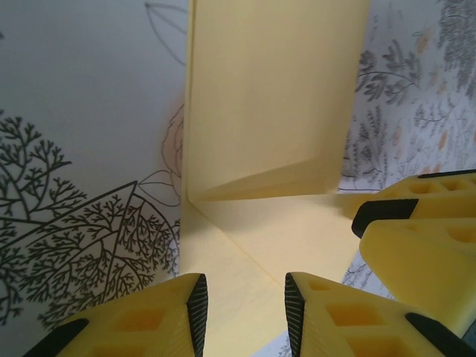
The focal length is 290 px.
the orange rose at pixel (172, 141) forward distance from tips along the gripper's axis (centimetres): 1.3
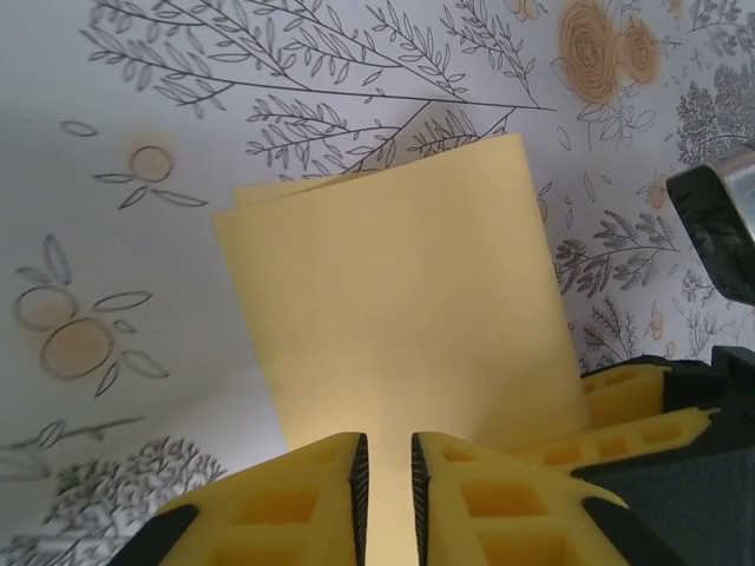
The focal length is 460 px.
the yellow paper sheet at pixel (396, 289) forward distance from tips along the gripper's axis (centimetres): 4.7
